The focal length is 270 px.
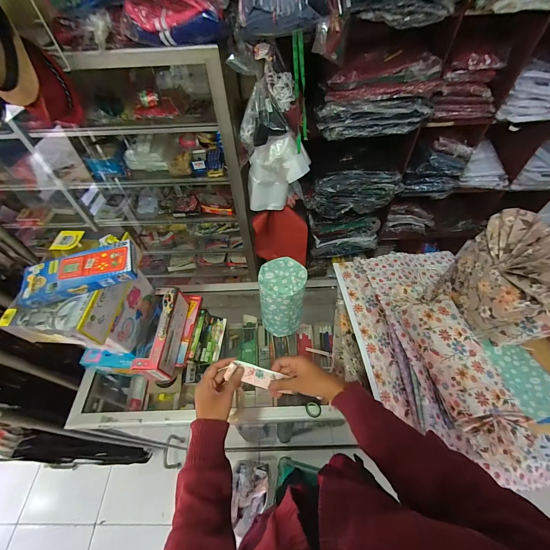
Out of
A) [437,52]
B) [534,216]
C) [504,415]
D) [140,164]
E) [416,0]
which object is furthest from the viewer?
[140,164]

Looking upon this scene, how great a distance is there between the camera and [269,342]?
37.36 inches

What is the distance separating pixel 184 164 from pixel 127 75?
1.208ft

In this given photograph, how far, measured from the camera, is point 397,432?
0.374 metres

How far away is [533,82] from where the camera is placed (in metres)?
0.894

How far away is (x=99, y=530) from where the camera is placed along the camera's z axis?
1291 mm

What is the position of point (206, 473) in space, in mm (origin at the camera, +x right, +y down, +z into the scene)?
(-91, 265, 366)

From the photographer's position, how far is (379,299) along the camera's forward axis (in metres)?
0.744

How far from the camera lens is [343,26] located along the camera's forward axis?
0.666 metres

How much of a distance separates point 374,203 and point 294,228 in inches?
15.75

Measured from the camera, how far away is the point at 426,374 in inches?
24.71

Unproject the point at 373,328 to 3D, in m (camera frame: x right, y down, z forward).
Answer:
(0.254, 0.136, 0.703)

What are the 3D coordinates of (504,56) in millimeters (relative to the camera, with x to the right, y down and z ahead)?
(685, -651, 818)

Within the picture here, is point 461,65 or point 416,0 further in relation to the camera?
point 461,65

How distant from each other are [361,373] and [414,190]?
93.5 centimetres

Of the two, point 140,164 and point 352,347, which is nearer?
point 352,347

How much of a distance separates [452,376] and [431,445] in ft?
0.873

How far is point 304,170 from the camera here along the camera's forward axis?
1.046m

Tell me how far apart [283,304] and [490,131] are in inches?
46.91

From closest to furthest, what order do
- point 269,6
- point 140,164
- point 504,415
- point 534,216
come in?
point 534,216
point 504,415
point 269,6
point 140,164

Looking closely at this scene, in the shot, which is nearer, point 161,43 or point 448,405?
point 448,405

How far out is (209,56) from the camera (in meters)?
0.758

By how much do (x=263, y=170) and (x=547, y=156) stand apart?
118.2 cm
